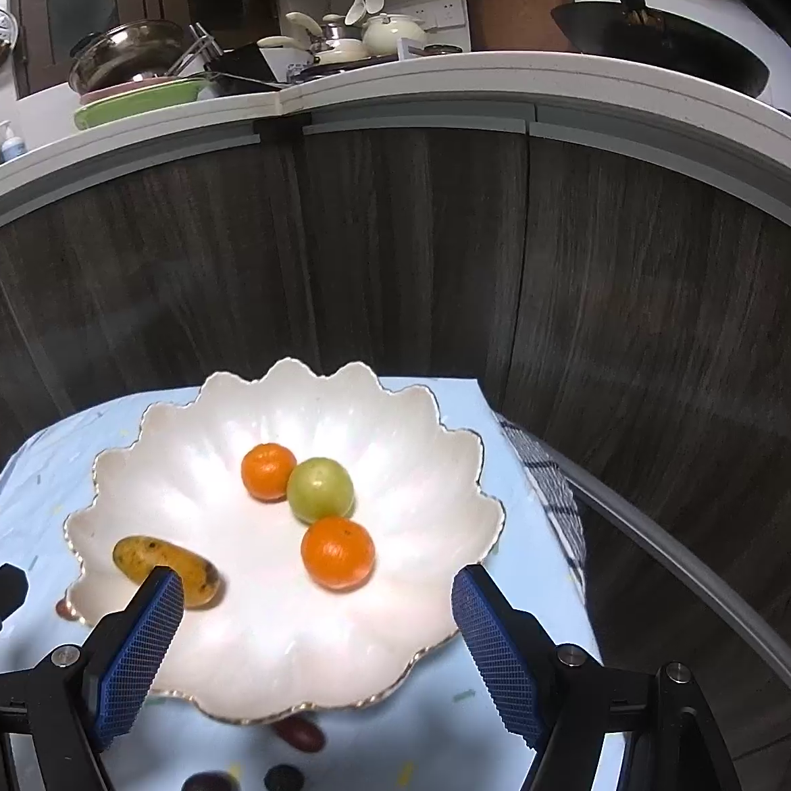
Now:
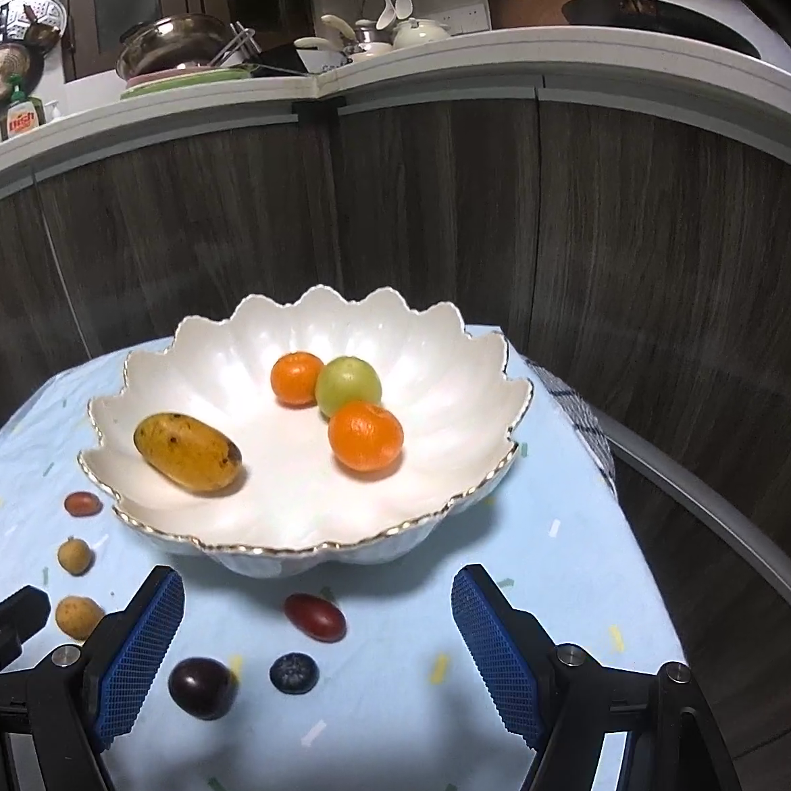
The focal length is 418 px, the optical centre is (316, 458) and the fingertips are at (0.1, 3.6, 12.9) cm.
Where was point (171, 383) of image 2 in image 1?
[141, 483]
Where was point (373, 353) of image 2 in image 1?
[343, 440]
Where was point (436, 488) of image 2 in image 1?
[407, 606]
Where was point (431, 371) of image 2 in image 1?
[403, 462]
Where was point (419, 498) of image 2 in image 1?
[390, 616]
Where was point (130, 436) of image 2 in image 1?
[109, 556]
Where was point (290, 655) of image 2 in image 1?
[280, 767]
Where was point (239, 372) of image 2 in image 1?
[209, 461]
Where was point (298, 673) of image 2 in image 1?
[288, 782]
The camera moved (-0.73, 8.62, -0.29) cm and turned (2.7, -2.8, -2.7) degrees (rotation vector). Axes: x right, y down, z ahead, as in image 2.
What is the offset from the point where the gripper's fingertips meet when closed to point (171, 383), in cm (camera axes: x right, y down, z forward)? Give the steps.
Match in image 1: (141, 483)
Lens distortion: small
With the camera's turn undone = (141, 483) rotated by (-2.7, 2.8, 2.7) degrees = (163, 494)
Disparity in y = 494 - 383 = 111 px
Pixels from centre = 494 - 458 = 36 px
Depth = (focal length · move down - pixels from centre · move ahead) / disparity = (418 · 8.62 - 36 · (-0.29)) / 111 = (3603.16 - (-10.44)) / 111 = 3613.6 / 111 = 32.6 cm
Right of the camera ≈ -11.9 cm
Down from the camera ≈ -6.2 cm
From the fingertips = (right, down, depth) - fingertips = (-11.9, -6.2, 32.6) - (0.1, 3.6, 12.9) = (-12.0, -9.8, 19.7) cm
Between the fingers? no
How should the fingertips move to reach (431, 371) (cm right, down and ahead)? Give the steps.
Match in image 1: (403, 462)
Lens distortion: small
With the camera's turn undone = (403, 462) rotated by (-2.7, 2.8, 2.7) degrees = (424, 487)
Disparity in y = 487 - 371 = 116 px
Pixels from centre = 487 - 458 = 29 px
Depth = (focal length · move down - pixels from centre · move ahead) / disparity = (418 · 8.62 - 29 · (-0.29)) / 116 = (3603.16 - (-8.41)) / 116 = 3611.57 / 116 = 31.1 cm
Right of the camera ≈ 9.0 cm
Down from the camera ≈ -6.7 cm
From the fingertips = (right, down, depth) - fingertips = (9.0, -6.7, 31.1) - (0.1, 3.6, 12.9) = (8.9, -10.3, 18.2) cm
Between the fingers? no
